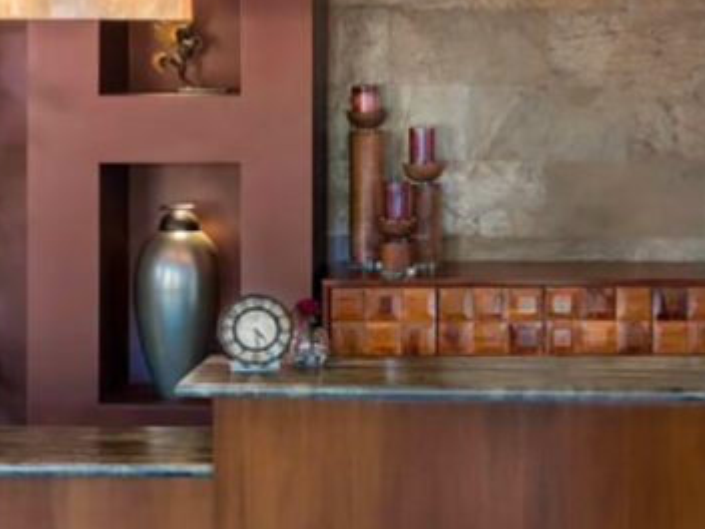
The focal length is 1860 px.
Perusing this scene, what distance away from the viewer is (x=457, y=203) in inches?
291

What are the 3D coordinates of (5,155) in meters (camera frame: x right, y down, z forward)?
(-1.31, -0.41, 7.21)

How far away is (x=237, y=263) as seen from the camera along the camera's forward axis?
731 centimetres

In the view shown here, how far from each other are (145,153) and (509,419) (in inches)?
118

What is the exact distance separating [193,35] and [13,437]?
8.69ft

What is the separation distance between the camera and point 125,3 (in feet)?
17.1

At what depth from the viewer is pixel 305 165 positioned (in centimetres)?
682

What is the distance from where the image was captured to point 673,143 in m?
7.27

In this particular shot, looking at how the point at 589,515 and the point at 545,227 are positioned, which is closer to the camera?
the point at 589,515

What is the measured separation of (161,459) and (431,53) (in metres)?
3.13

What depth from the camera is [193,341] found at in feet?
22.4

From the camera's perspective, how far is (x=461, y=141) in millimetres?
7366

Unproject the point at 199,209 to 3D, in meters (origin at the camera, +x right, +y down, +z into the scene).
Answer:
(-0.59, -0.22, 7.37)

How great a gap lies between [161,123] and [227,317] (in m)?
2.61

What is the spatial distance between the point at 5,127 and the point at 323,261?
51.2 inches

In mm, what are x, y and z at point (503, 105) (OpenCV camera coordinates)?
(600, -633, 7352)

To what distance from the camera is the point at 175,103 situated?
689 centimetres

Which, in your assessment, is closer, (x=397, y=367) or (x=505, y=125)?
(x=397, y=367)

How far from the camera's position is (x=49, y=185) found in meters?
6.91

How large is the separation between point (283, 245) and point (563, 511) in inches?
110

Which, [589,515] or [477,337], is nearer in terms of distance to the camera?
[589,515]
